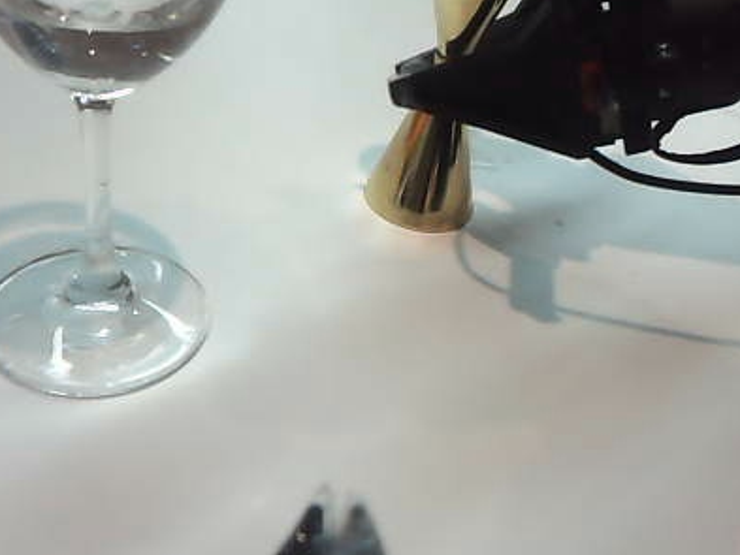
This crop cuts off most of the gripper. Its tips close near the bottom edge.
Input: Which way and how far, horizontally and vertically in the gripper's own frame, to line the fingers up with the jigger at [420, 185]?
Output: Right 0.3 inches / down 3.9 inches
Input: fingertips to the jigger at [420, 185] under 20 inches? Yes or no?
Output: Yes
